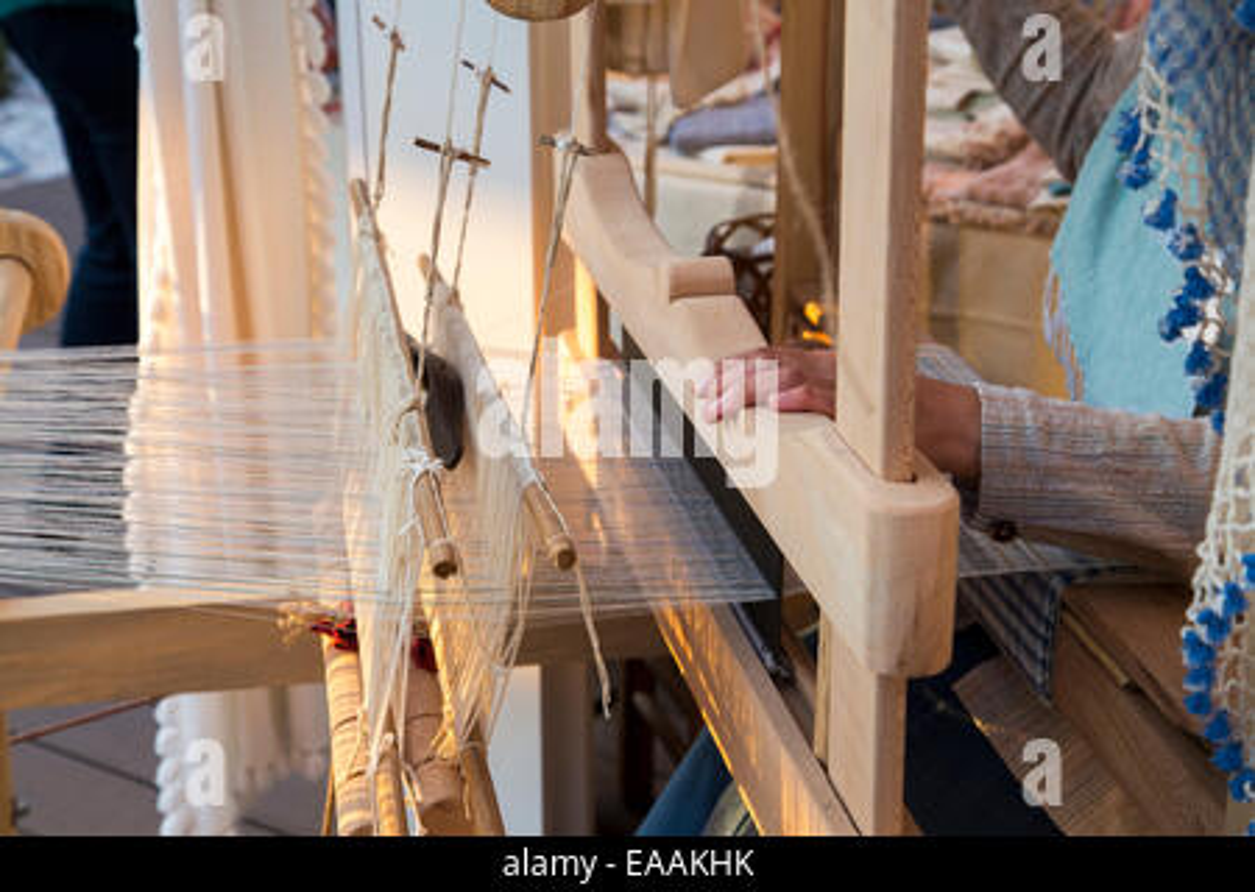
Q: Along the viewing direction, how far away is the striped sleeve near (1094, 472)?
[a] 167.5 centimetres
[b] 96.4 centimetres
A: [a] 167.5 centimetres
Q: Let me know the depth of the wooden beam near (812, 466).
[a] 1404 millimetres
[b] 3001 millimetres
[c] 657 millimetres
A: [a] 1404 millimetres
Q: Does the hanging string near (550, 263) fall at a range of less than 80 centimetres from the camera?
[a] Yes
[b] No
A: [b] No
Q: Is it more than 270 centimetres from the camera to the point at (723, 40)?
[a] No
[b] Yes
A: [a] No
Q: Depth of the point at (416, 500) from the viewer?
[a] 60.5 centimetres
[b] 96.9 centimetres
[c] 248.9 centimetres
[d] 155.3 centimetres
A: [d] 155.3 centimetres
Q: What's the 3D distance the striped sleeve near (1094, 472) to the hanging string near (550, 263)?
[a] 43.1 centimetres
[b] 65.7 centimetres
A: [a] 43.1 centimetres
